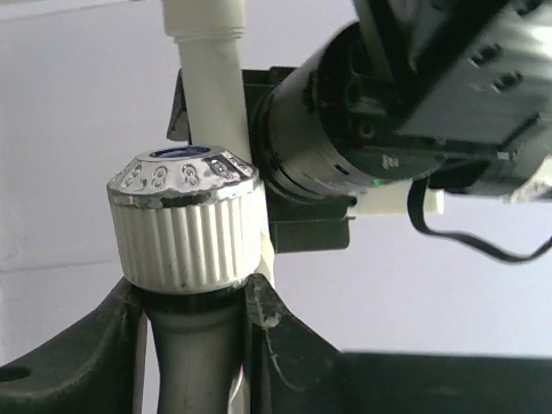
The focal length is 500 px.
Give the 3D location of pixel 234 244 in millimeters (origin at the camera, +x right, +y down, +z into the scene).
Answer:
(-10, 9, 116)

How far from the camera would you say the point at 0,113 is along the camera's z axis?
0.735m

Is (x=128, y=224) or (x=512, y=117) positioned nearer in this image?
(x=128, y=224)

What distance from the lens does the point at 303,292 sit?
28.83 inches

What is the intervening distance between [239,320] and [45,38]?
0.787 m

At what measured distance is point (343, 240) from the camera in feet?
0.961

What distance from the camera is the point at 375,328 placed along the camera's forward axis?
730 mm

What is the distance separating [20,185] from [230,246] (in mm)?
720

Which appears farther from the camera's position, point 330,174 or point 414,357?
point 330,174

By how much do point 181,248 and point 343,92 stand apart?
0.086m

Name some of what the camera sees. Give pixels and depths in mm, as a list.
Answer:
- white faucet (186, 235): 109 mm

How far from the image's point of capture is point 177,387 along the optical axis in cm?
11.7

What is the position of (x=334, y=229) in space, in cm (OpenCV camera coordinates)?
(3.3, 1.3, 29.0)

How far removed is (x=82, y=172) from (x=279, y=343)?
0.717m

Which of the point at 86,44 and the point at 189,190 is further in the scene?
the point at 86,44

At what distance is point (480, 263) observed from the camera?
0.749 metres

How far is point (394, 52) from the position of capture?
5.62 inches

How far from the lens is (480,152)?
0.183 m
